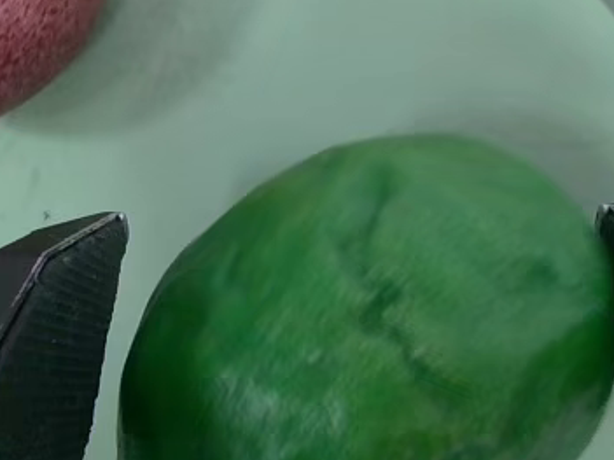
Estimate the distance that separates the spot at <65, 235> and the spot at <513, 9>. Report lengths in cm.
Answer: Roughly 9.4 cm.
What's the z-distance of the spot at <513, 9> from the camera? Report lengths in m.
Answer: Maybe 0.131 m.
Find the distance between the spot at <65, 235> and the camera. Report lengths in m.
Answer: The spot at <65, 235> sits about 0.084 m away.
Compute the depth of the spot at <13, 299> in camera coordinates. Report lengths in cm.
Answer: I'd estimate 6.9 cm.
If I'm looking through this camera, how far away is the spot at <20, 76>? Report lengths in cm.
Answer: It's 12.0 cm away.
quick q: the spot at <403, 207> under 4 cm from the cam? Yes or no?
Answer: No.
